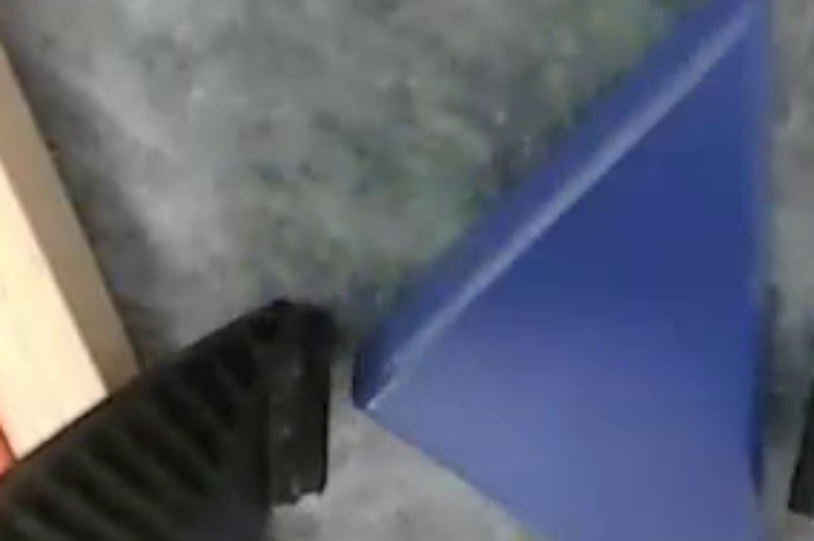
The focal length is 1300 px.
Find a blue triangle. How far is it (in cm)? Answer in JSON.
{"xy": [568, 359], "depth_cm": 12.1}
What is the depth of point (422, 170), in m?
0.125
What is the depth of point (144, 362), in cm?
13.8
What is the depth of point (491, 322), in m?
0.120
